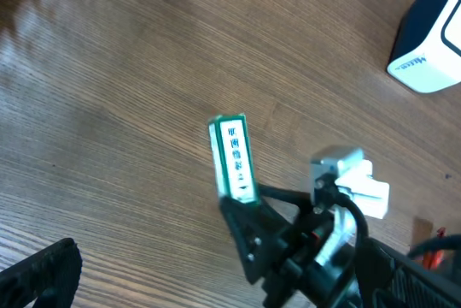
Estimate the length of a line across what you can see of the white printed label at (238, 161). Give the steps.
True size ≈ 2.3 cm
Endpoints: (226, 163), (248, 160)
Size in pixels = √((248 - 226)² + (163 - 160)²) = 22 px
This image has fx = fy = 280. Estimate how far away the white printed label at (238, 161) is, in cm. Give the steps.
Distance = focal length · true size / size in pixels = 280 · 2.3 / 22 = 29.3 cm
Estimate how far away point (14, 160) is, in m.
0.236
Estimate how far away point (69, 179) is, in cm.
25.0
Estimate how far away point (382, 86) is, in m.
0.381
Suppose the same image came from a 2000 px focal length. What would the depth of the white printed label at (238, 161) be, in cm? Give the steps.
Distance = focal length · true size / size in pixels = 2000 · 2.3 / 22 = 209.1 cm
